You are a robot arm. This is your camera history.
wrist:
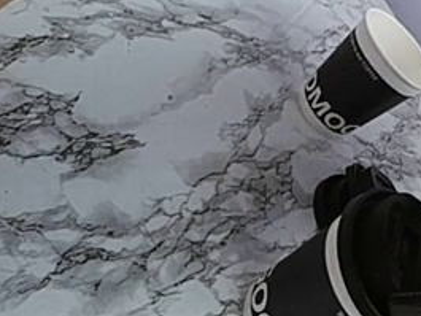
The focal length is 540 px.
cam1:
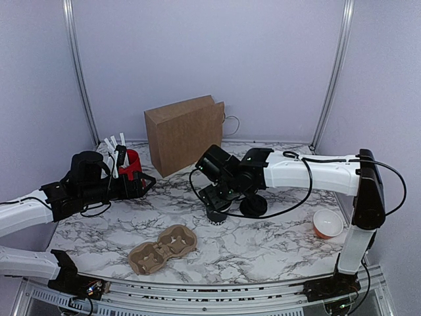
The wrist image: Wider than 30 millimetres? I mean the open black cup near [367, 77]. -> Yes.
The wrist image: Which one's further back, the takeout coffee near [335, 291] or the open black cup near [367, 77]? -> The open black cup, by depth.
